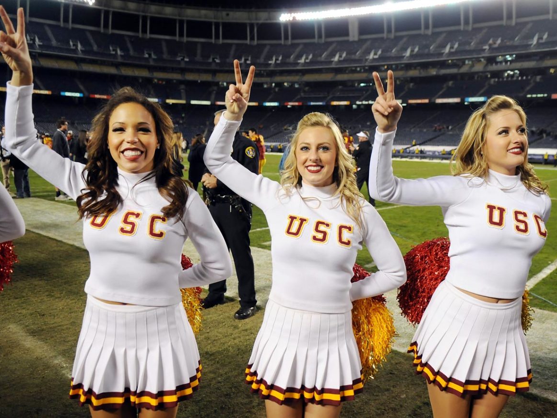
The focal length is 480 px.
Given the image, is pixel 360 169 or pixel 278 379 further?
pixel 360 169

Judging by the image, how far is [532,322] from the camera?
14.3 ft

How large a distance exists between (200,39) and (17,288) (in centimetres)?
5361

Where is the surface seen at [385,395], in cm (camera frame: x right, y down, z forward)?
(72, 125, 320)

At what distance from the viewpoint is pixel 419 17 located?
4828cm

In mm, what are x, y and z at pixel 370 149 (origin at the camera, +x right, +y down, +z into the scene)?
(2089, -1339, 10792)

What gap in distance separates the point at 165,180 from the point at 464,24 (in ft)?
171

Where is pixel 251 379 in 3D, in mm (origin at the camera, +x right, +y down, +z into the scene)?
(-123, 779, 2172)

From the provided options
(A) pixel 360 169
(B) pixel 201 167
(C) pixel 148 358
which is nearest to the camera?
(C) pixel 148 358

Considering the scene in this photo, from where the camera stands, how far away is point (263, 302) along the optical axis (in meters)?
4.93

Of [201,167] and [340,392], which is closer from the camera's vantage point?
[340,392]

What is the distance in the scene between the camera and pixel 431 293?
2437 millimetres

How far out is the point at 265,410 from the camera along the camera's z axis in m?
3.09

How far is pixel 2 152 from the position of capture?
11.9 m

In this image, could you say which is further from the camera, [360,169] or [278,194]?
[360,169]

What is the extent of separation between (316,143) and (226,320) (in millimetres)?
2733

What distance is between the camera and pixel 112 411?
6.59 ft

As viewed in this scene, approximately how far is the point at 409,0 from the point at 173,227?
49.3m

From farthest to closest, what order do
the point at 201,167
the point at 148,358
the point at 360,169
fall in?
the point at 360,169 > the point at 201,167 > the point at 148,358

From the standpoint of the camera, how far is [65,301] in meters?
4.95

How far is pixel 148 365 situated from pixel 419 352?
1285 mm

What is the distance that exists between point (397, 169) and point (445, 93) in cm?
2668

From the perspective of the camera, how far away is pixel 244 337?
13.4 ft
